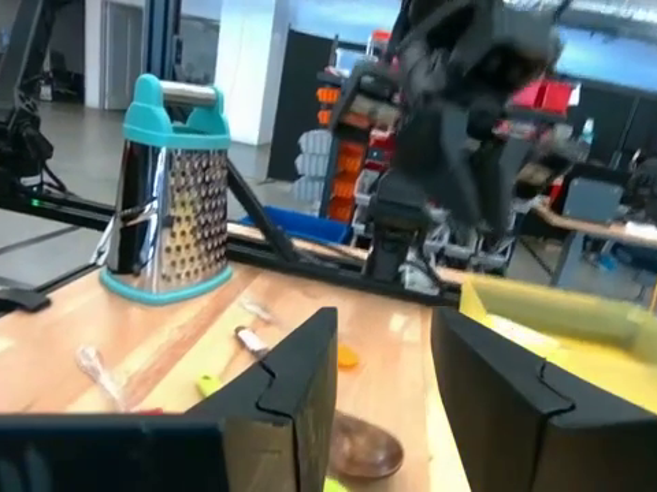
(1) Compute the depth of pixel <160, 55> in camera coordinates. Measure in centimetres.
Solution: 58.7cm
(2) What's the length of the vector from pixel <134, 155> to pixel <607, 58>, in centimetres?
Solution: 504.7cm
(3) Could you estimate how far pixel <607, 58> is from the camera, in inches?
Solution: 165.8in
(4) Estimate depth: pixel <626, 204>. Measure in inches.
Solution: 93.4in
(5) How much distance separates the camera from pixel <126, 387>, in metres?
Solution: 0.369m
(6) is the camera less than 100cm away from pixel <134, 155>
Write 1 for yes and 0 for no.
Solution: 1
